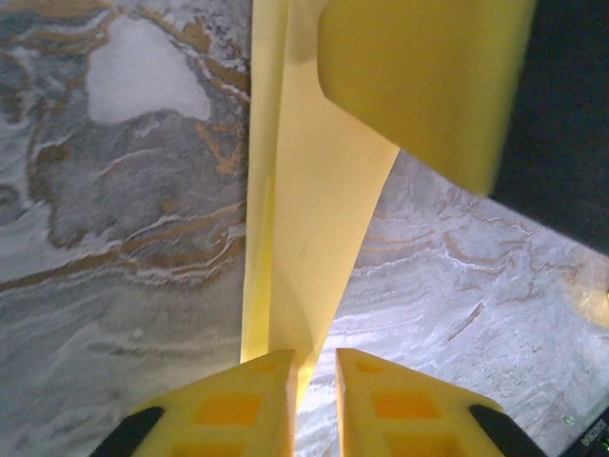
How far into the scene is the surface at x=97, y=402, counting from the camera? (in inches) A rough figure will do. Approx. 3 in
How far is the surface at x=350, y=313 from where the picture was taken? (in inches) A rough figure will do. Approx. 5 in
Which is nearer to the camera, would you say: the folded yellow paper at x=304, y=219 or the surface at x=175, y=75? The surface at x=175, y=75
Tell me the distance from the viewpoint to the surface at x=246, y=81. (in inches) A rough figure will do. Approx. 3 in
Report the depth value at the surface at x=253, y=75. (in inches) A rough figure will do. Approx. 3 in
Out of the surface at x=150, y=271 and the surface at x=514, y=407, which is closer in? The surface at x=150, y=271
